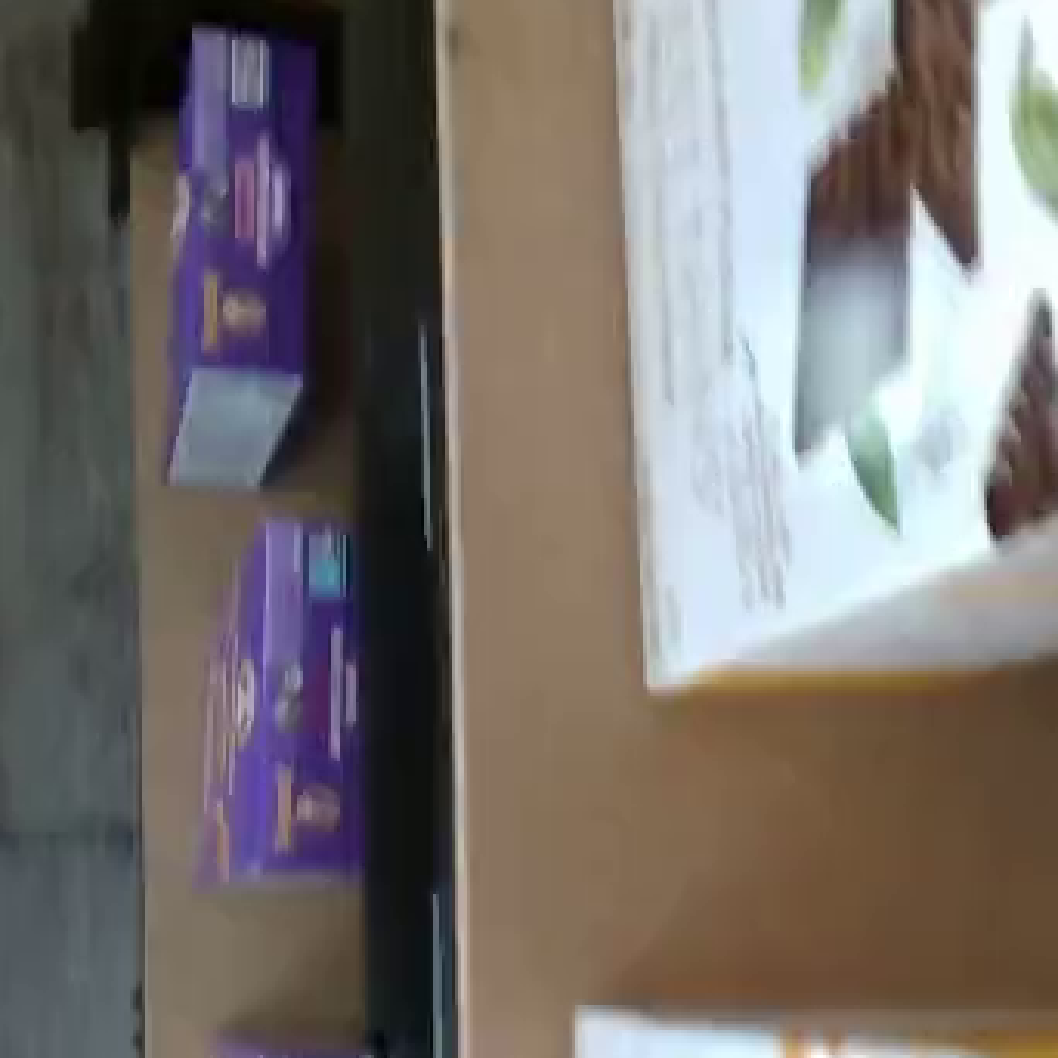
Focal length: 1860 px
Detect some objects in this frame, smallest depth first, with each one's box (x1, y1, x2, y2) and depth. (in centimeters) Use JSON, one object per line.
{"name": "purple box", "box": [198, 520, 362, 885], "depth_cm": 72.0}
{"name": "purple box", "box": [167, 28, 316, 486], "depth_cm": 73.7}

